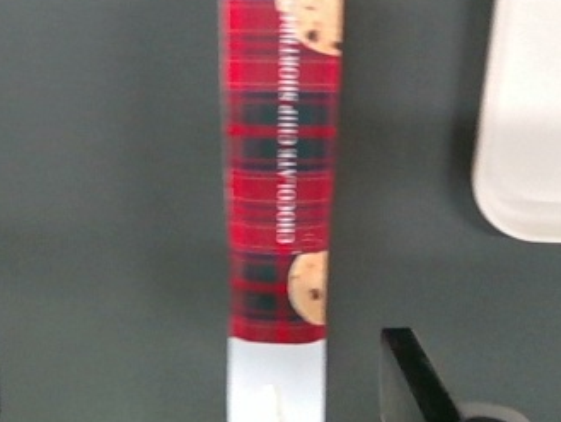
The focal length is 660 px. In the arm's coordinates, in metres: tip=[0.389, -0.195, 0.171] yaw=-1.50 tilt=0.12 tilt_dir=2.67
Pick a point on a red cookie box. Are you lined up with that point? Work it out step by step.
Red cookie box: at (283, 212)
Where the gripper would land: (225, 135)
Error right in the image ≈ 0.026 m
Error up in the image ≈ -0.003 m
Image right, in the arm's axes = (cos(yaw), sin(yaw)) = (cos(-1.50), sin(-1.50)) = (0.071, -0.997)
Image up, in the arm's axes = (-sin(yaw), cos(yaw)) = (0.997, 0.071)
Move = error right × image right + error up × image up = 0.026 × (0.071, -0.997) + (-0.003) × (0.997, 0.071) = (-0.001, -0.026) m
Goal = tip + move = (0.389, -0.195) + (-0.001, -0.026) = (0.388, -0.221) m
Length of the move = √((-0.001)² + (-0.026)²) = 0.026 m
Lined up (within 0.02 m)? 0.026 ≥ 0.02, so no
